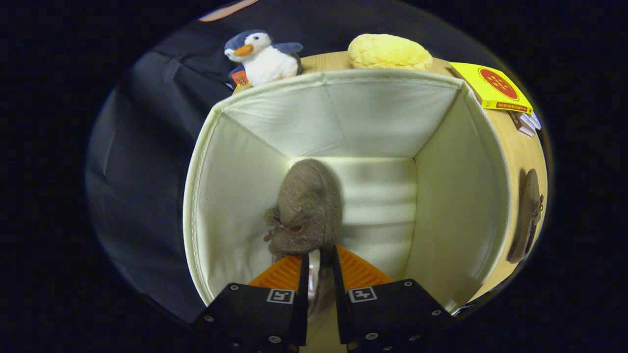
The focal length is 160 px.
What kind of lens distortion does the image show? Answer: Fisheye, with dark corners
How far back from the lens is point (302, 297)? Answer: approximately 6.5 centimeters
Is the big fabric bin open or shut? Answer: Open at the top
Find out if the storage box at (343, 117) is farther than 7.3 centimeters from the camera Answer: yep
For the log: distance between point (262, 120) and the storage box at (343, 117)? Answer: approximately 7.1 centimeters
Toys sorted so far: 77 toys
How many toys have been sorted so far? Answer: 77 toys
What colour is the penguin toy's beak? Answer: The penguin toy's beak is orange.
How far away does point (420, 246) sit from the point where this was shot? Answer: approximately 15.4 centimeters
